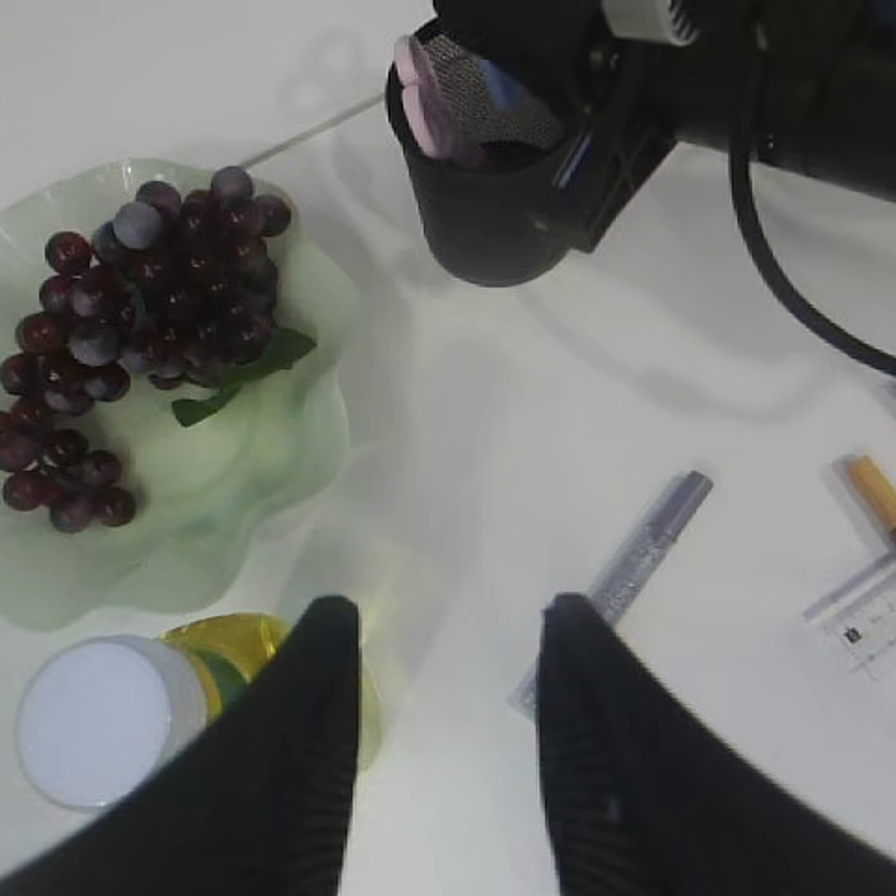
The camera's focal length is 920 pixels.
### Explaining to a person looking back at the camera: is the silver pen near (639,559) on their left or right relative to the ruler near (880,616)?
right

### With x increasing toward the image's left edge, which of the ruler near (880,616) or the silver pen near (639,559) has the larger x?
the silver pen

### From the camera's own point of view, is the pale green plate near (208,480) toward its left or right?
left

